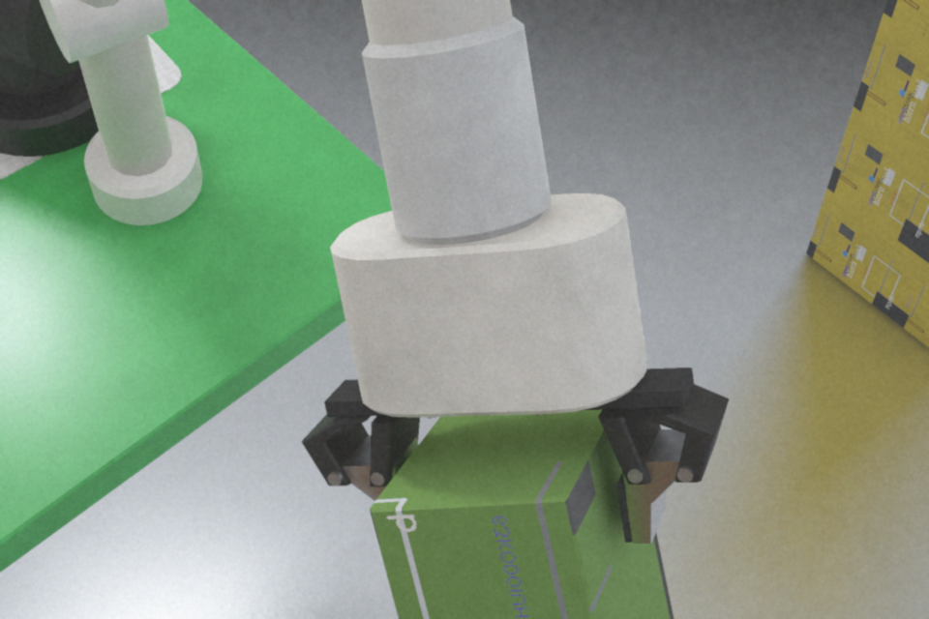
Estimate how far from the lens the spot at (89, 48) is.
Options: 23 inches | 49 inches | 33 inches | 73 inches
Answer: 33 inches
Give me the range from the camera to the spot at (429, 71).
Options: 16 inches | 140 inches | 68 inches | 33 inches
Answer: 16 inches
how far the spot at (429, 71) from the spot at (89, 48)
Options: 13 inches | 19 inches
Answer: 19 inches
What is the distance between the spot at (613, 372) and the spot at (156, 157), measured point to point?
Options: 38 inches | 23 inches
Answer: 23 inches
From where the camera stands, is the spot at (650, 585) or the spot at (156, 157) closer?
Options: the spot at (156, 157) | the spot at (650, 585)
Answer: the spot at (650, 585)
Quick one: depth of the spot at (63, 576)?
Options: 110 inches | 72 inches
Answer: 72 inches
